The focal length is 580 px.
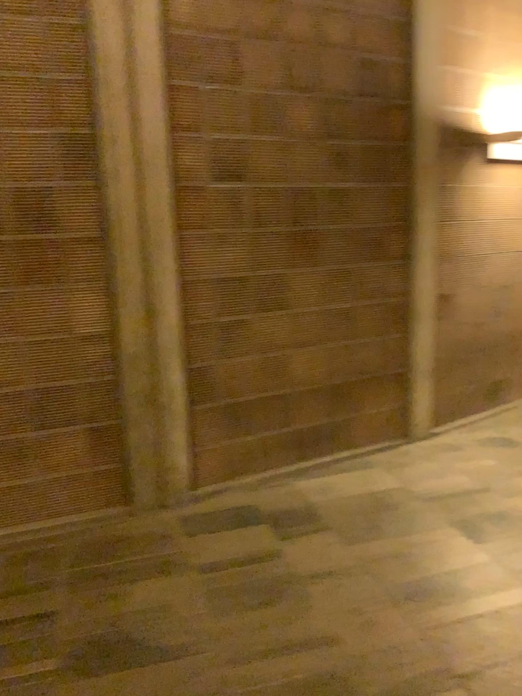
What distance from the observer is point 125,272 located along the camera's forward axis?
9.99ft

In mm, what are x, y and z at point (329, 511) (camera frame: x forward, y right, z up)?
(3246, 374, -923)

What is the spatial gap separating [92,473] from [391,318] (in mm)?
2168

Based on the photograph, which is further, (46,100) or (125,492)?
(125,492)

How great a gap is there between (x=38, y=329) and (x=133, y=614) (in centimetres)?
145

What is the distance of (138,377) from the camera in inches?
125

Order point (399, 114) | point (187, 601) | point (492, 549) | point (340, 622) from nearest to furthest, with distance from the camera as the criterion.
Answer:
1. point (340, 622)
2. point (187, 601)
3. point (492, 549)
4. point (399, 114)

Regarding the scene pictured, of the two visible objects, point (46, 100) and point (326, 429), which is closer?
point (46, 100)

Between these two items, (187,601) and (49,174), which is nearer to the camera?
(187,601)

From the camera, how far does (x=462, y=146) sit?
408cm

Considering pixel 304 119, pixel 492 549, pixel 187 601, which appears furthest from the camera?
pixel 304 119

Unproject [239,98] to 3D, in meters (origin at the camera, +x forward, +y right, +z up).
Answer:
(3.20, -0.13, 1.37)

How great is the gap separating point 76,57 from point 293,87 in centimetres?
121

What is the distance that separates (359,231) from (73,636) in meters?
2.73

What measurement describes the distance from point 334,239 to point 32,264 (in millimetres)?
1780

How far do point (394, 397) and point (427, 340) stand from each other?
0.47 metres

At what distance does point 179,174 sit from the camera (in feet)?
10.2

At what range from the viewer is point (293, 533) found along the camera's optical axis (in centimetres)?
303

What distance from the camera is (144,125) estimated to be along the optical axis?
2.97 meters

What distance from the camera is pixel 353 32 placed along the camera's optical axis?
346 centimetres

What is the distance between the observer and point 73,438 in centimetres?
312

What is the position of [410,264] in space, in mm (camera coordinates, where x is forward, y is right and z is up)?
(3971, 1015, 562)

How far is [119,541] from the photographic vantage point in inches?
118
